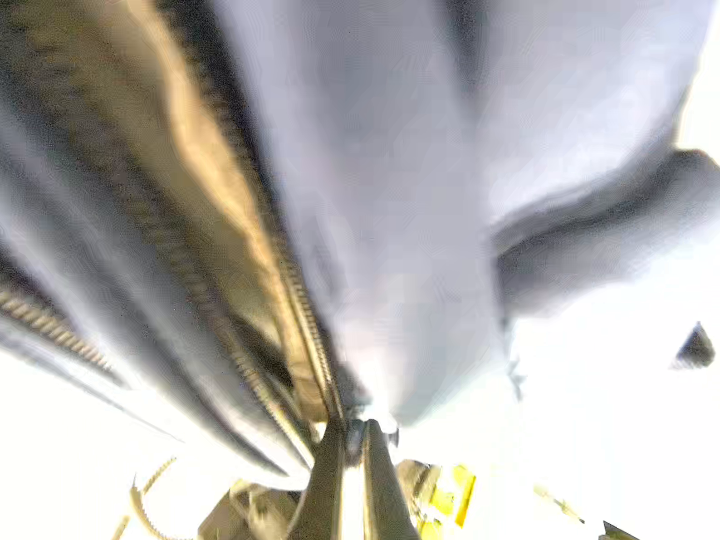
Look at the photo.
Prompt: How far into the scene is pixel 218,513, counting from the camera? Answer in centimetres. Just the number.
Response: 19.5

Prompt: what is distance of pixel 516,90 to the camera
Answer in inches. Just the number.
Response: 2.0

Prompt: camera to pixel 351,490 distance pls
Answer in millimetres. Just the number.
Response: 85

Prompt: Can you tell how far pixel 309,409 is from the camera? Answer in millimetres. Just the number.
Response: 104

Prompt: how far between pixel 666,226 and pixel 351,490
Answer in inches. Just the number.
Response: 3.7

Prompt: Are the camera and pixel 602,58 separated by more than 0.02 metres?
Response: Yes

